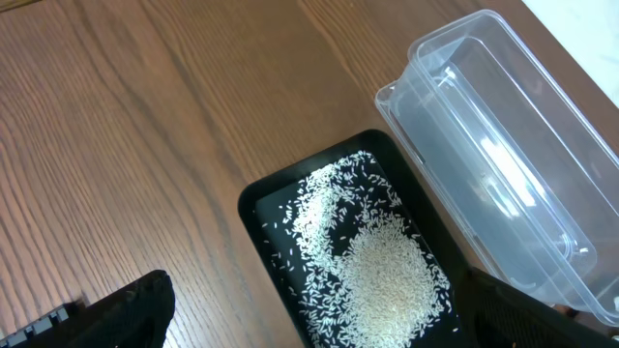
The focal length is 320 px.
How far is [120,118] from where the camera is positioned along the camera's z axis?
0.35m

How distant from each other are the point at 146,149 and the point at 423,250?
0.33 m

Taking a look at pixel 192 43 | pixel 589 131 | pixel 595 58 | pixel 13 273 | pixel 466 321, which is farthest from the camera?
pixel 595 58

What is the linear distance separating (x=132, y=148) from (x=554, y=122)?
1.544 ft

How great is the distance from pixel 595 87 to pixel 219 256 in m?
0.60

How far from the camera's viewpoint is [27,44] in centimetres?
36.1

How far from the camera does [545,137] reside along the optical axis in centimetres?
36.3

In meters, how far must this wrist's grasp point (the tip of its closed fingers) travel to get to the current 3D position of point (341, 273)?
0.26

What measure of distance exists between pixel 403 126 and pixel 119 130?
13.15 inches

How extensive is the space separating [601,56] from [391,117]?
13.94 inches

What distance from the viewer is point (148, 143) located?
0.35 m

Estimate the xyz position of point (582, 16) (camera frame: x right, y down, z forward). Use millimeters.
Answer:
(402, -234, 462)

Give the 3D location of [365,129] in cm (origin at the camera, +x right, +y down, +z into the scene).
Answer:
(6.7, -5.7, 39.6)

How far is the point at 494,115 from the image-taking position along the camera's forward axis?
40.2 cm

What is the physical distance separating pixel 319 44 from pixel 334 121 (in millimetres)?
113

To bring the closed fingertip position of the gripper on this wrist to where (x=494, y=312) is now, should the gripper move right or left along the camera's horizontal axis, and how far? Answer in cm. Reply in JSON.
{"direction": "right", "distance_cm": 4.4}

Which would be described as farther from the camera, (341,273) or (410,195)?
(410,195)

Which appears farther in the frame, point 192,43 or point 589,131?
point 192,43

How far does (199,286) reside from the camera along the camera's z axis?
314 millimetres

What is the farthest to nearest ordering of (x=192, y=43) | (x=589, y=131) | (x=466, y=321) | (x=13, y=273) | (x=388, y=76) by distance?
(x=388, y=76)
(x=192, y=43)
(x=589, y=131)
(x=13, y=273)
(x=466, y=321)

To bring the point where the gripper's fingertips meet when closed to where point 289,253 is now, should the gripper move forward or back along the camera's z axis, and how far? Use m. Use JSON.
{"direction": "forward", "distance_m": 0.241}

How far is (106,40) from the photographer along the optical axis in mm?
377

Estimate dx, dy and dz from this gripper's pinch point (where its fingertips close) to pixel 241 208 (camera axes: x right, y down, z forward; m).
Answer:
(-0.074, 0.002, 0.241)

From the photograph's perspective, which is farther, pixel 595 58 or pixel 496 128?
pixel 595 58

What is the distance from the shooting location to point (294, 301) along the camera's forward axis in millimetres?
323

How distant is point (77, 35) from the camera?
1.223 feet

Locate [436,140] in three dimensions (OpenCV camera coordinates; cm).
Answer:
(14.1, -3.8, 35.5)
